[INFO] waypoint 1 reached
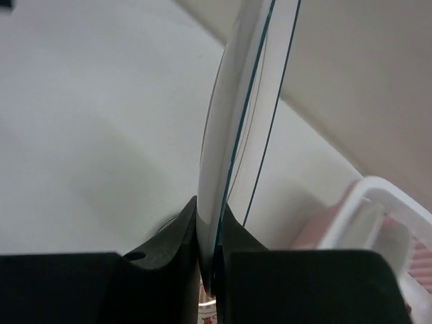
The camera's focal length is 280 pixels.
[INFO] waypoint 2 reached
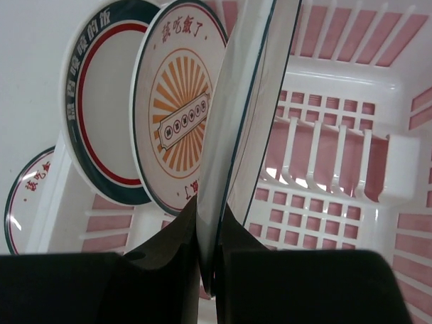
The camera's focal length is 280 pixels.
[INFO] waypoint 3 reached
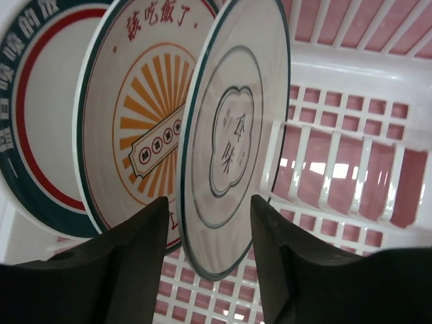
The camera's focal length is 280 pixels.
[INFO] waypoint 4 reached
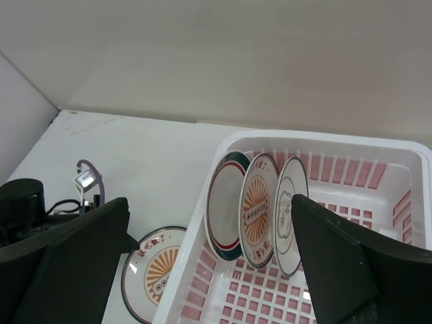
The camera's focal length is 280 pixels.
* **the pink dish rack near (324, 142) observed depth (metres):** 0.44
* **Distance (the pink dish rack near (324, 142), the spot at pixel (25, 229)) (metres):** 0.49
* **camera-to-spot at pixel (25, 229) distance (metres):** 0.44
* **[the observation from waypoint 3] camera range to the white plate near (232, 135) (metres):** 0.18
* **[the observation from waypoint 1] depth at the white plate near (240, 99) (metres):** 0.10
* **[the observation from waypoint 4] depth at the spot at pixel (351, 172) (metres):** 0.47
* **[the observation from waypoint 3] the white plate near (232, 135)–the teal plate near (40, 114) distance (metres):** 0.11
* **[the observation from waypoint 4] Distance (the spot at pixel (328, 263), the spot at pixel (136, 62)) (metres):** 0.62
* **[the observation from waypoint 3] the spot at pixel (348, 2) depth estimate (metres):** 0.19
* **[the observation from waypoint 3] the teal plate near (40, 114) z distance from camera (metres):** 0.16
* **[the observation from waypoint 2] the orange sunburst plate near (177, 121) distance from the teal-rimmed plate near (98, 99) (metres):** 0.06
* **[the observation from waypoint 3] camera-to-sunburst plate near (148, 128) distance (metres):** 0.18
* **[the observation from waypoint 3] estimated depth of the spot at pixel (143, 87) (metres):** 0.17
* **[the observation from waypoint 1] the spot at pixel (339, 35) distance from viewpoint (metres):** 0.44
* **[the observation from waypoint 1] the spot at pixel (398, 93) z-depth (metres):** 0.44
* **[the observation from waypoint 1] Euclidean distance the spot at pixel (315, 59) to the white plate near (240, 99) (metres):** 0.46
